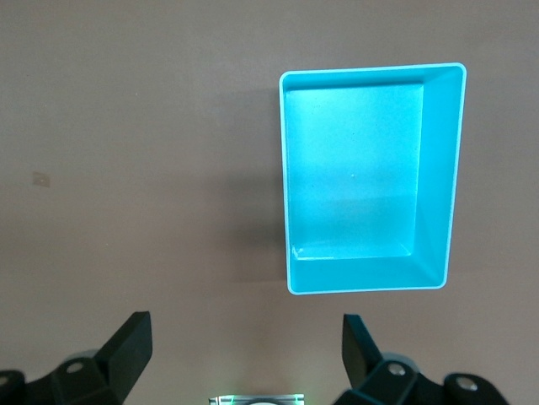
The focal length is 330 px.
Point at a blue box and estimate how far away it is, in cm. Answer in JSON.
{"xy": [371, 134], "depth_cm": 53.8}
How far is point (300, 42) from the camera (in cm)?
50.2
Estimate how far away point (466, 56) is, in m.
0.51
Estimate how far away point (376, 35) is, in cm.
49.9
